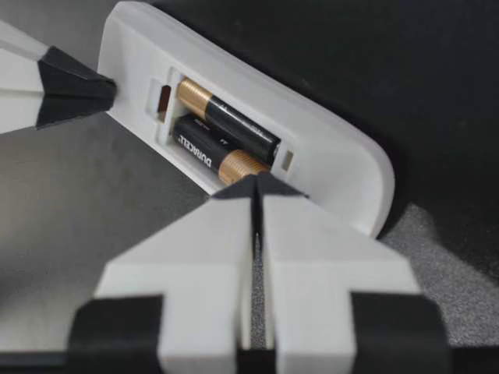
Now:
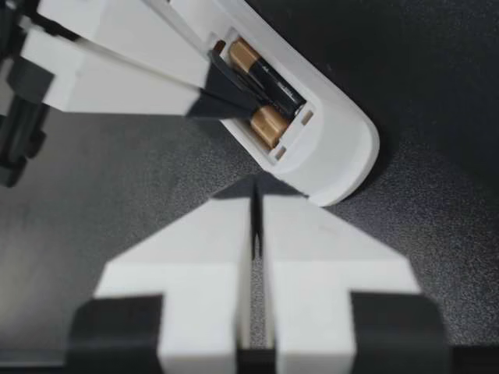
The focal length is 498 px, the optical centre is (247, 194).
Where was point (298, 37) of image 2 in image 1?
[257, 54]
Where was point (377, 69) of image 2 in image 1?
[363, 70]
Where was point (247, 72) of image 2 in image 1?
[204, 116]
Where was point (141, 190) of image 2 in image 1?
hidden
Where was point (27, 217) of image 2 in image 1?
[45, 311]
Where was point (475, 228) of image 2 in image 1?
out of view
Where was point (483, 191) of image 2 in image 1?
out of view
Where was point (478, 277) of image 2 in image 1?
out of view
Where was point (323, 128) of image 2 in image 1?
[312, 170]
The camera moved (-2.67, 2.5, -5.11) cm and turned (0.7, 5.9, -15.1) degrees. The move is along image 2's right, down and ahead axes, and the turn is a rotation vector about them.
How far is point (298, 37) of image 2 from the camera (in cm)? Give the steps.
In image 1: (257, 54)
Lens distortion: small
With the camera's turn undone = (257, 54) rotated by (-0.7, -5.9, 15.1) degrees = (242, 61)
Parallax in x = 242 - 298 = -56 px
Pixels from centre = 242 - 247 = -5 px
Depth = (focal length * move right - pixels from centre * move ahead) / parallax = (498 * (-2.67) - (-5) * (-5.11)) / (-56) = (-1329.66 - 25.55) / (-56) = -1355.21 / (-56) = 24.2 cm
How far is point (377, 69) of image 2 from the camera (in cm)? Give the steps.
In image 1: (363, 70)
Lens distortion: small
With the camera's turn undone = (363, 70) rotated by (-0.7, -5.9, 15.1) degrees = (337, 106)
Parallax in x = 337 - 377 = -40 px
Pixels from centre = 337 - 247 = 90 px
Depth = (focal length * move right - pixels from centre * move ahead) / parallax = (498 * (-2.67) - 90 * (-5.11)) / (-40) = (-1329.66 - (-459.9)) / (-40) = -869.76 / (-40) = 21.7 cm
